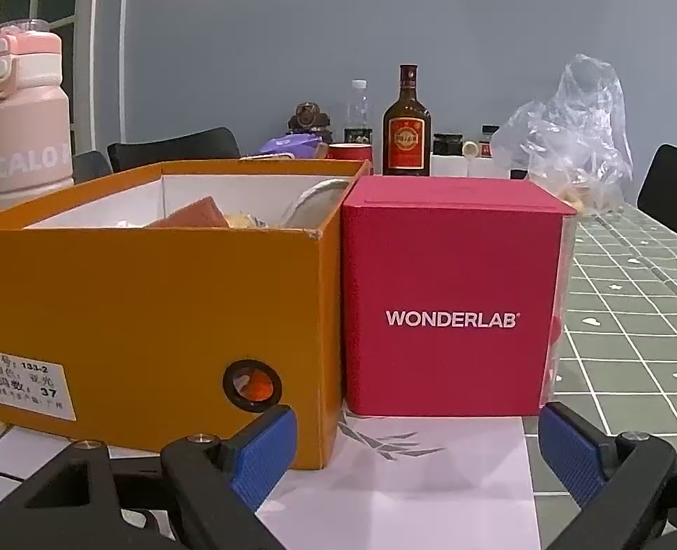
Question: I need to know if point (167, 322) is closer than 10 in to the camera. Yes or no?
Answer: Yes.

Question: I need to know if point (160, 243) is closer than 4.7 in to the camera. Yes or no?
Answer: No.

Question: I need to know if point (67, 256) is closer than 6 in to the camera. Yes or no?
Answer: No.

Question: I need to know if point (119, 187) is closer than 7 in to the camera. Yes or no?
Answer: No.

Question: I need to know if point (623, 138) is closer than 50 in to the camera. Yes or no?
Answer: Yes.

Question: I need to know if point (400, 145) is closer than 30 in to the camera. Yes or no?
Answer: No.

